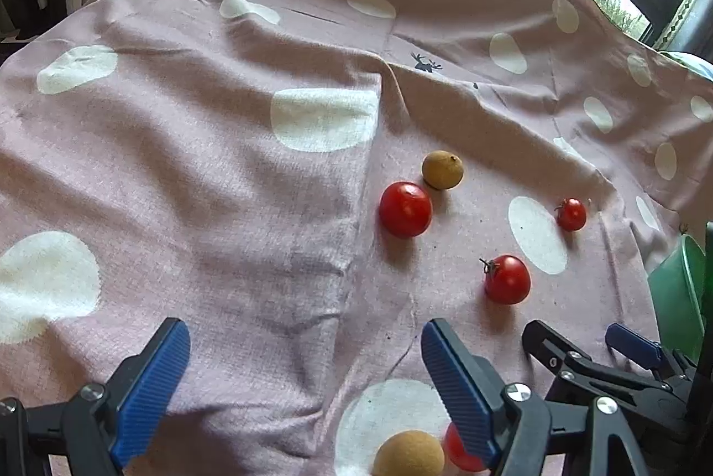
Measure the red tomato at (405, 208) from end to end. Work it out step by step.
Real size ≈ 2.9 cm
Endpoints: (405, 181), (405, 237)
Size in the image = 237 - 181 = 56 px
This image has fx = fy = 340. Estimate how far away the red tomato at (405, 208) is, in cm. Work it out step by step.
Distance from the camera = focal length * real size / size in the image = 340 * 2.9 / 56 = 17.6 cm
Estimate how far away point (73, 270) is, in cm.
12.7
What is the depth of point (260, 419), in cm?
8.9
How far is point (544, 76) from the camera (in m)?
0.359
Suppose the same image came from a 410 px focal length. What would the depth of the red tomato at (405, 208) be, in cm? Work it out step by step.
Distance from the camera = focal length * real size / size in the image = 410 * 2.9 / 56 = 21.2 cm
